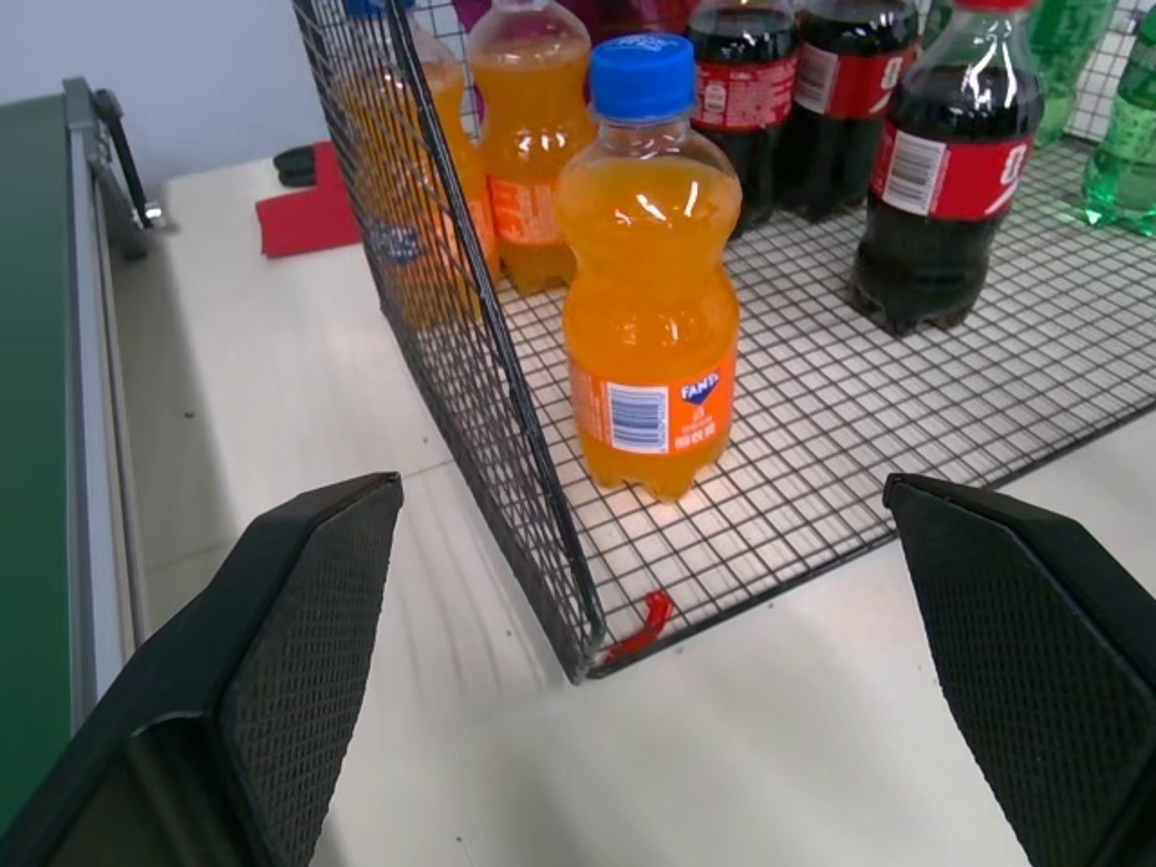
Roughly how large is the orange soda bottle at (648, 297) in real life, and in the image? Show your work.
Actual size ~ 15.5 cm
Edge pixels: (648, 37), (648, 492)
Apparent size = 492 - 37 = 455 px
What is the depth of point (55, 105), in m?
0.466
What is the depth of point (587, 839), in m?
0.197
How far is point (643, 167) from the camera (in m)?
0.206
